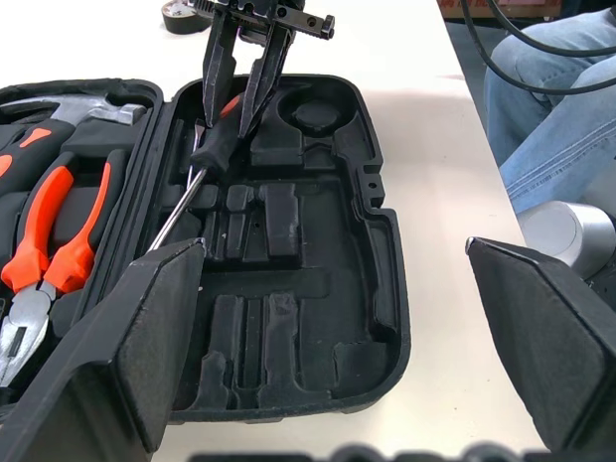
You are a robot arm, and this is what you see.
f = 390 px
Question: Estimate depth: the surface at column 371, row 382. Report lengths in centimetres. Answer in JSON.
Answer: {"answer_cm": 17.1}

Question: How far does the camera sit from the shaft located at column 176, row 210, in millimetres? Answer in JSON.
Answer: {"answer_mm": 223}

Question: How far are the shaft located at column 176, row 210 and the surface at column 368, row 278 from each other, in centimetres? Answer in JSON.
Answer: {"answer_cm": 11.4}

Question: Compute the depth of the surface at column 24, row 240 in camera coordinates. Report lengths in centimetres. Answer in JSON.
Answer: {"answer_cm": 20.7}

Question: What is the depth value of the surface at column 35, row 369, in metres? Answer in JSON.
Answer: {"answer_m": 0.175}

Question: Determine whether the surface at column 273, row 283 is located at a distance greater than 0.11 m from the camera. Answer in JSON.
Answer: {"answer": true}

